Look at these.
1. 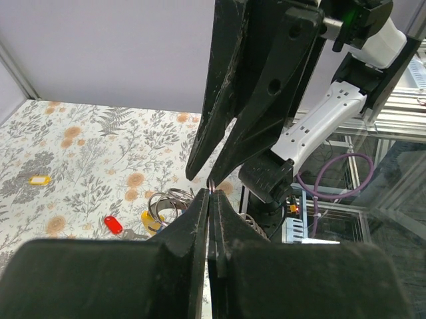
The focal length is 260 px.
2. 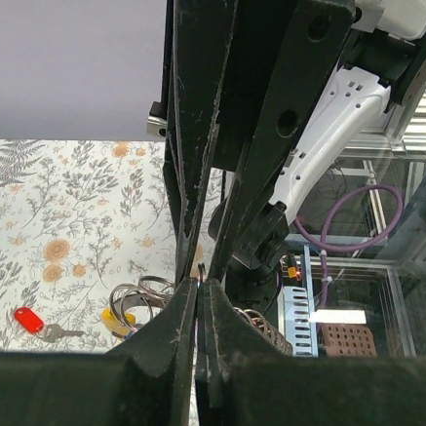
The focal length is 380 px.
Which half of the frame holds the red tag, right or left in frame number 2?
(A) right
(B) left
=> B
